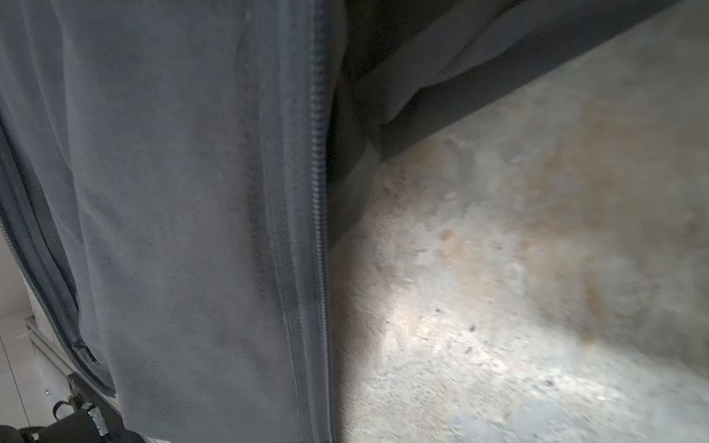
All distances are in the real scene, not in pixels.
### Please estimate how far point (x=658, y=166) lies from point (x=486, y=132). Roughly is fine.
Around 5cm

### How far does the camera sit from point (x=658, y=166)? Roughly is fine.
Around 10cm

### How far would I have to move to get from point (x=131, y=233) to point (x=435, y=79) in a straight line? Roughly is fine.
Around 11cm

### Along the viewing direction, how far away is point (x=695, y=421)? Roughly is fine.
Around 11cm

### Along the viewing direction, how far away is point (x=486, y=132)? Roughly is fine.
Around 12cm

